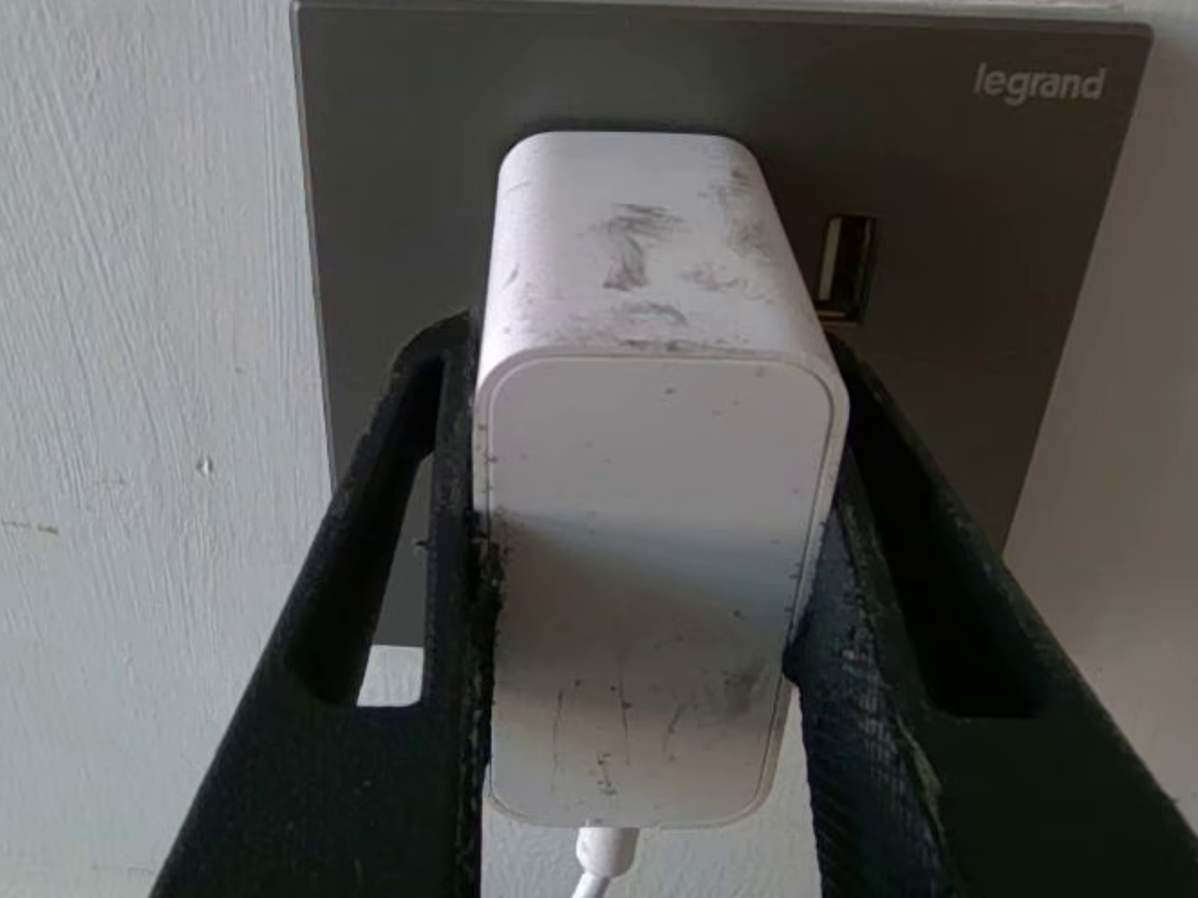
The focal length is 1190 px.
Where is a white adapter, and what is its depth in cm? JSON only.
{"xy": [656, 371], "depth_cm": 9.2}
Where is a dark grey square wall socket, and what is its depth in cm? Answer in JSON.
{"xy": [929, 123], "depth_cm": 12.8}
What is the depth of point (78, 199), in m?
0.149
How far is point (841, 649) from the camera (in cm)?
9.2
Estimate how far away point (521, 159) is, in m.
0.125
